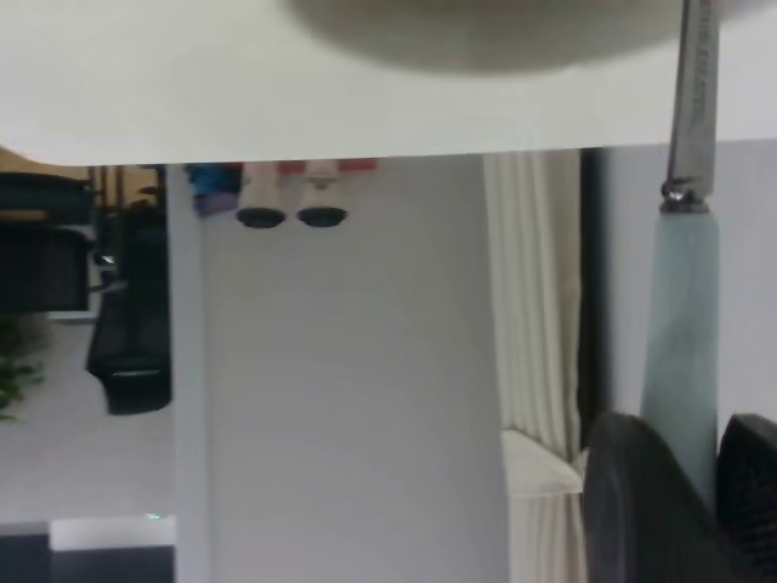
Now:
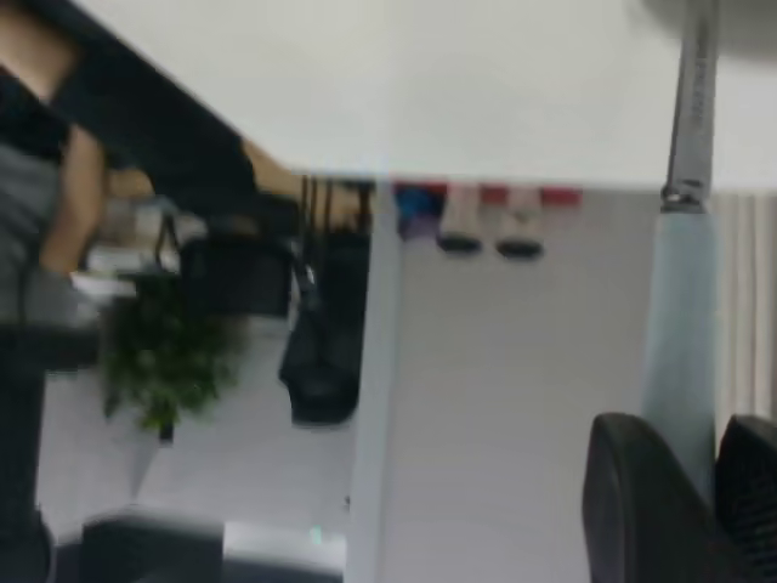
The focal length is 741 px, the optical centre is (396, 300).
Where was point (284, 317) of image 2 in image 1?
[85, 307]
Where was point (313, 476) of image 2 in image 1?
[142, 467]
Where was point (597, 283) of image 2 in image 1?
[402, 245]
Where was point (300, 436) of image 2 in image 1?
[118, 426]
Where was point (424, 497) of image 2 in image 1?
[253, 477]
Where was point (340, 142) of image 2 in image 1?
[91, 133]
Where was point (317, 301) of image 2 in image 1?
[121, 286]
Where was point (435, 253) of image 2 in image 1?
[236, 227]
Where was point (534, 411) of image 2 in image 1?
[354, 376]
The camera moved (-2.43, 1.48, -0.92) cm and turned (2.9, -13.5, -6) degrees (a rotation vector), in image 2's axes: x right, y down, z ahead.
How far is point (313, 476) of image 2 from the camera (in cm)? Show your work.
Same point in image 1: (142, 467)
Lens distortion: small
With the camera's turn undone = (142, 467) rotated by (-2.9, 13.5, 6) degrees = (307, 479)
Shift in x = 307 − 313 = -6 px, too small to triangulate
Estimated depth ≈ 392.2 cm
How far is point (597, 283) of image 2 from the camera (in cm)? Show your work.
Same point in image 1: (402, 245)
Lens distortion: small
With the camera's turn undone = (402, 245) rotated by (-2.9, 13.5, 6) degrees = (584, 292)
Shift in x = 584 − 597 = -13 px
Pixels from centre = 584 − 396 = 188 px
Depth = (focal length × move right − pixels from centre × move ahead) / shift = (741 × (-2.43) − 188 × (-0.92)) / (-13) = (-1800.63 − (-172.96)) / (-13) = -1627.67 / (-13) = 125.2 cm
